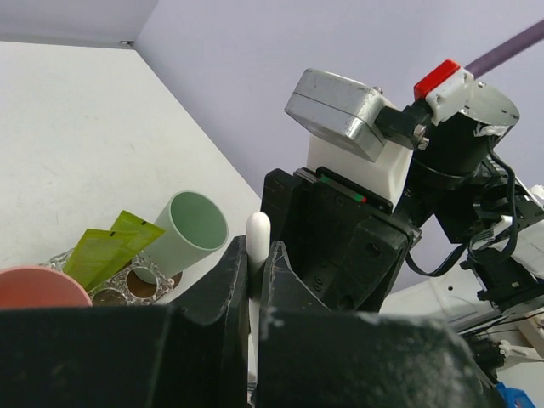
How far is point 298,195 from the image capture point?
193mm

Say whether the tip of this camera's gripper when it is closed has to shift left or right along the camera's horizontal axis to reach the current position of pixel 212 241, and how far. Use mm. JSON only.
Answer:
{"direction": "left", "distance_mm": 70}

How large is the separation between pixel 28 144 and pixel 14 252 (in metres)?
0.177

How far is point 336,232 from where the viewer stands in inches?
7.63

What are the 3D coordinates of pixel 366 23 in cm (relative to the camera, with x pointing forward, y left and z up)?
(64.8, -18.9, 36.1)

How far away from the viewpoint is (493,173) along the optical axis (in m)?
0.230

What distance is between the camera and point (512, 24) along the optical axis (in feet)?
1.873

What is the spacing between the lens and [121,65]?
0.742m

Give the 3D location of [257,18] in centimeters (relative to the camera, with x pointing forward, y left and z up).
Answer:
(72.0, 2.7, 41.1)

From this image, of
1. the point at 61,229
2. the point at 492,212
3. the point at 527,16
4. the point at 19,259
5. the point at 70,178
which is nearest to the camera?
the point at 492,212

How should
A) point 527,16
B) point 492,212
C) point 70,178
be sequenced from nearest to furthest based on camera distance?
1. point 492,212
2. point 70,178
3. point 527,16

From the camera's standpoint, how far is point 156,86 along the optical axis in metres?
0.794

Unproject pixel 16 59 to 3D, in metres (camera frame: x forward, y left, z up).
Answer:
(0.550, 0.422, 0.246)

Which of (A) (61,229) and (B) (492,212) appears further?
(A) (61,229)

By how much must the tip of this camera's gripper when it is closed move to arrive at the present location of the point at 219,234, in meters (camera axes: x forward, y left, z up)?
(0.293, 0.062, -0.018)

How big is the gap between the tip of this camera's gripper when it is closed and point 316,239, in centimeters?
6.7

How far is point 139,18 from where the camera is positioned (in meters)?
0.794

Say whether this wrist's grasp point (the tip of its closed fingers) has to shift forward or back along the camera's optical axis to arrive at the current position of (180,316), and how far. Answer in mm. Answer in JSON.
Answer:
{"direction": "back", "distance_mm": 110}

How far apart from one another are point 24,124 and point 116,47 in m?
0.403

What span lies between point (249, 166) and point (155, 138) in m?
0.252

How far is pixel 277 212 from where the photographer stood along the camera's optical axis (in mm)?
197

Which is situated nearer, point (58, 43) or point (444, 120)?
point (444, 120)

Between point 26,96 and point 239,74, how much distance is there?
427mm

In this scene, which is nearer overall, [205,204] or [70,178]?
[205,204]

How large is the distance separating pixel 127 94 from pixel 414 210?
66.5cm

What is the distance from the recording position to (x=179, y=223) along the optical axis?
18.22 inches
